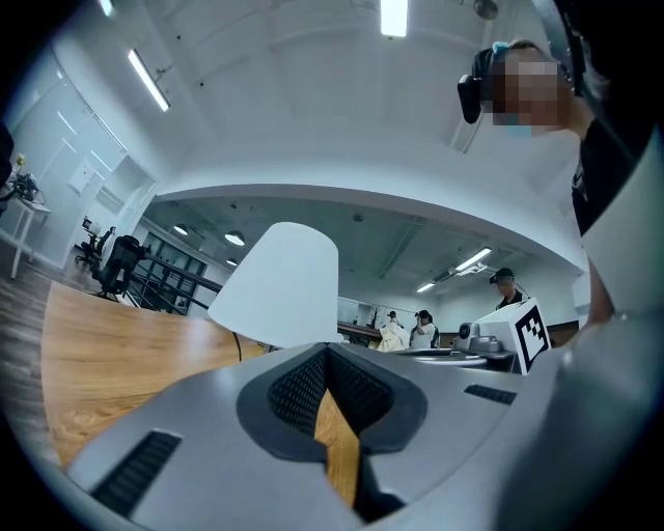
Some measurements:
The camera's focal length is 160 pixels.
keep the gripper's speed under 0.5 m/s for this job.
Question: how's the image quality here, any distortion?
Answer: it's a wide fisheye view with strong curving and dark corners, but the room is well lit.

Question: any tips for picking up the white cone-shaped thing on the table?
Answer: grip it gently so you don't dent or crush it, and watch for the cord near its base.

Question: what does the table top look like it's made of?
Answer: light brown wood

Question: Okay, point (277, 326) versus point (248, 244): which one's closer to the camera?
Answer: point (277, 326)

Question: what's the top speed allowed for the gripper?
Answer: the gripper should stay under 0.5 m/s.

